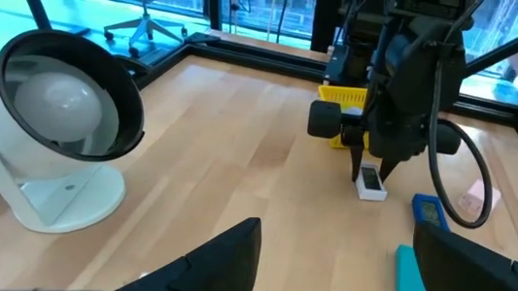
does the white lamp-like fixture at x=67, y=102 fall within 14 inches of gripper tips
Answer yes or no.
yes
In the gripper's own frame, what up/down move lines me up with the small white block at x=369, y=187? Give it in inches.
4.0 inches down
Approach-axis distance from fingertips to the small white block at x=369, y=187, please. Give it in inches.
11.7 inches
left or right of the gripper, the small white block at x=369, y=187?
right
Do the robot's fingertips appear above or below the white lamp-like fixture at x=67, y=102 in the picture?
below
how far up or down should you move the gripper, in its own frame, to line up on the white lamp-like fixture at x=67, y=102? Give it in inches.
1.0 inches up
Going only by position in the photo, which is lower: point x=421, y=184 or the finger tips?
the finger tips
